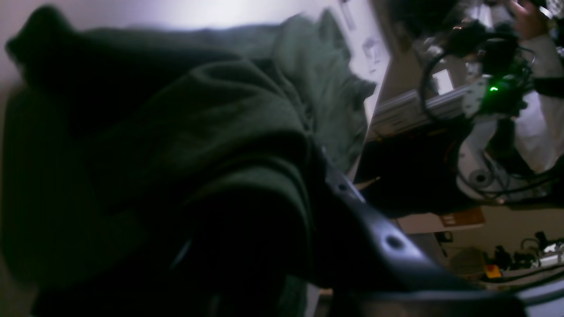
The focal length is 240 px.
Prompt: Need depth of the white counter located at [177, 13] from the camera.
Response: 19.9 centimetres

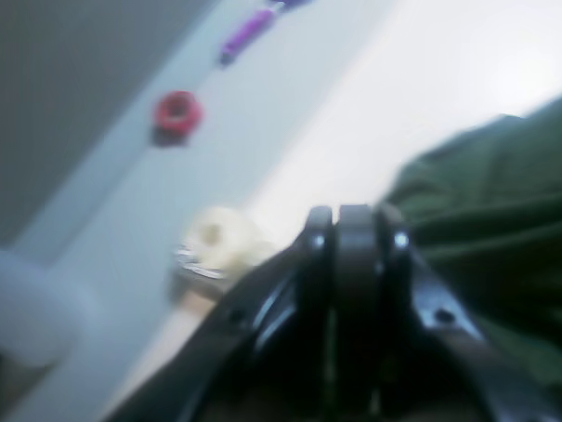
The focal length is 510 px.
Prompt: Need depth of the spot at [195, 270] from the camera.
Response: 39.8 centimetres

